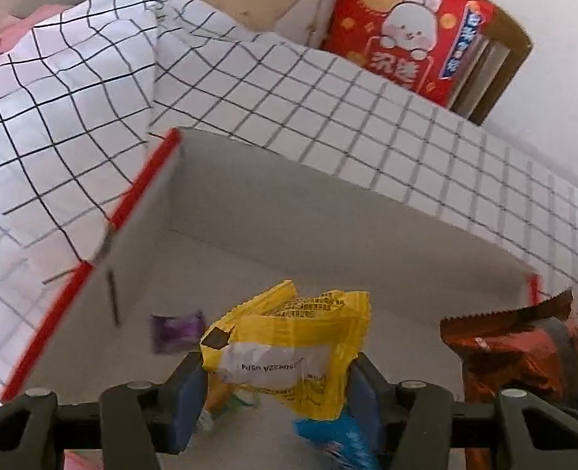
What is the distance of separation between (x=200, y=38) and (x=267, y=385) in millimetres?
507

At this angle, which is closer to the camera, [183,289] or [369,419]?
[369,419]

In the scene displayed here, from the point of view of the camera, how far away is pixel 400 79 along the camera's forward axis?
3.345ft

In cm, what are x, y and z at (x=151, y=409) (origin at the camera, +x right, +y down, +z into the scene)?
(-3.1, 3.9, 9.4)

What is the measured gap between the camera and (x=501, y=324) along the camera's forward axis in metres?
0.18

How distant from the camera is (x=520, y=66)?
1045 mm

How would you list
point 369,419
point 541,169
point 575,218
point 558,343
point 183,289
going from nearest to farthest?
1. point 369,419
2. point 558,343
3. point 183,289
4. point 575,218
5. point 541,169

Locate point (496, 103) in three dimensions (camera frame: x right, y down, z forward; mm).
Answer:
(572, -365, 1146)

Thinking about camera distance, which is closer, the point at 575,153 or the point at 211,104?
the point at 211,104

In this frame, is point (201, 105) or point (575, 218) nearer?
point (201, 105)

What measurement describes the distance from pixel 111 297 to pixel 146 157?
19.0cm

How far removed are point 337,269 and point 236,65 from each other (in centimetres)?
31.5

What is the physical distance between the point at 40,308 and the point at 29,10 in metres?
0.51

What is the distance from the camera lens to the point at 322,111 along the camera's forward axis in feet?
1.73

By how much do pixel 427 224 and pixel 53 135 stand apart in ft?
1.12

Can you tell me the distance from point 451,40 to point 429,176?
0.63 metres

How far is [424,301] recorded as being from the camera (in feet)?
1.16

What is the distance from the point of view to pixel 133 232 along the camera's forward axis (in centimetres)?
26.8

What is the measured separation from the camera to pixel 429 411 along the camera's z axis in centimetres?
8.6

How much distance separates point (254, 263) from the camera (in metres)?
0.37

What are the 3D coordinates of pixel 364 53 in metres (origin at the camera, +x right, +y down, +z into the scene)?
(0.176, -0.421, 1.006)

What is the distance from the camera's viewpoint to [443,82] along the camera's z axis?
1.03m

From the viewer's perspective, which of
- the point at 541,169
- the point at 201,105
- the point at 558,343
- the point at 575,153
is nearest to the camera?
the point at 558,343
